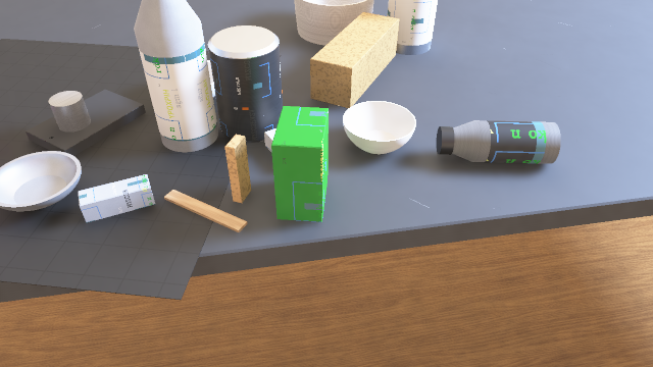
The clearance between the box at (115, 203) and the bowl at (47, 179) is 1 centimetre.
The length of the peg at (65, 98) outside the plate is 3 centimetres.
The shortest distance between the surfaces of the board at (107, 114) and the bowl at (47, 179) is 2 centimetres.
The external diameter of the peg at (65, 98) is 3 centimetres.
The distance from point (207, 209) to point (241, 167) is 5 centimetres.
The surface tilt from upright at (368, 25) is 90 deg.
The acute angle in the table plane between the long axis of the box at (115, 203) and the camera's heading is 65 deg.
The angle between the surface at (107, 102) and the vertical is 90 deg.
